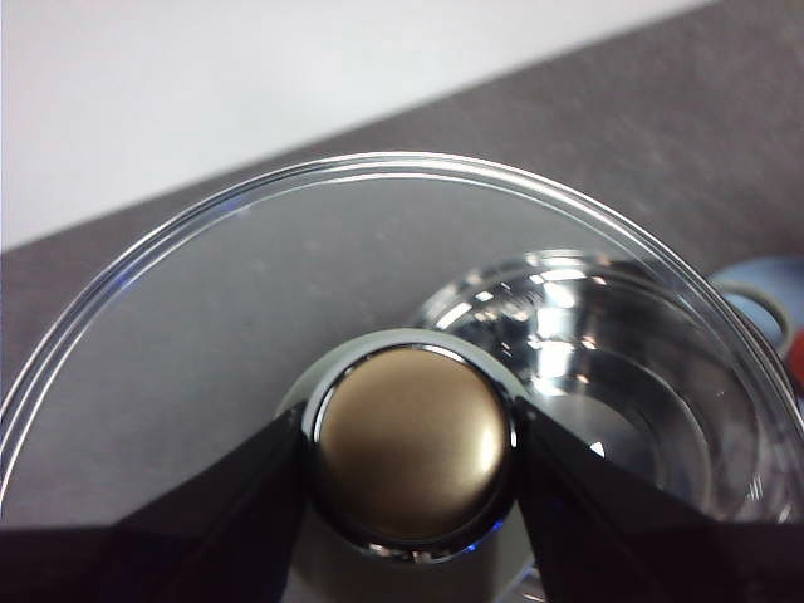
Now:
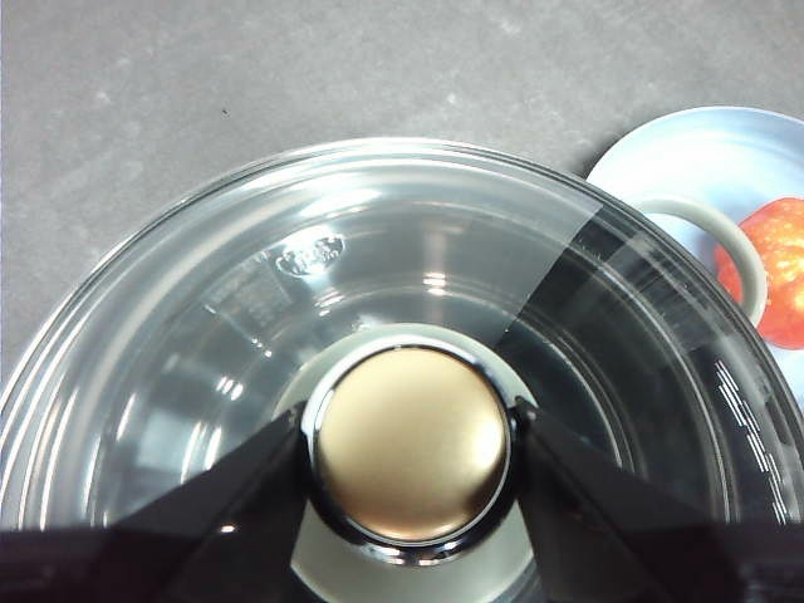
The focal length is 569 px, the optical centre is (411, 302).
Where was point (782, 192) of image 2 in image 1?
out of view
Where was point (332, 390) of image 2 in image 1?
moved
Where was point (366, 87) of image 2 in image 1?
[549, 244]
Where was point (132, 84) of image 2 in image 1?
[402, 235]
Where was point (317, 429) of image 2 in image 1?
moved
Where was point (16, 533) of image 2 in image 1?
on the gripper
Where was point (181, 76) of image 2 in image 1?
[432, 232]
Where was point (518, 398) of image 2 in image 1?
on the gripper
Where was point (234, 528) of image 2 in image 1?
on the gripper
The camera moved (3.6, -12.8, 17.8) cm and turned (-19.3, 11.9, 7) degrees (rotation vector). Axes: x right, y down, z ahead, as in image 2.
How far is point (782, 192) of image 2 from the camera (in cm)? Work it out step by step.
Match in image 1: out of view, so can't triangulate
Estimated depth ≈ 36.5 cm
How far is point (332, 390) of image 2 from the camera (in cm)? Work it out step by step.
Match in image 1: it moved, so can't triangulate
Estimated depth ≈ 11.0 cm
